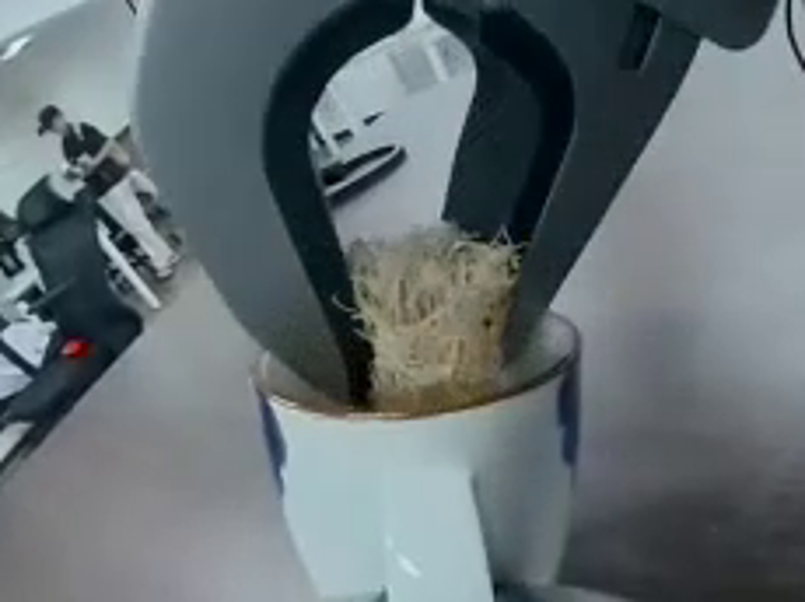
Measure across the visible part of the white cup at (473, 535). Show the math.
Real size ≈ 6.1 cm
Endpoints: (303, 560), (570, 521)
Size in the image = √((570 - 303)² + (560 - 521)²) = 270 px
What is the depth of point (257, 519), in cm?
25.8
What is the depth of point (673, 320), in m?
0.235
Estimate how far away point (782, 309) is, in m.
0.208
